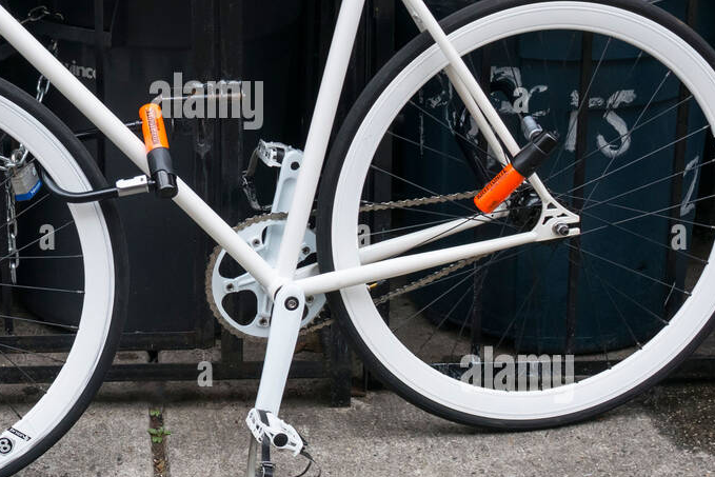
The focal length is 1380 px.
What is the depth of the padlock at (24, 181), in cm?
322.5
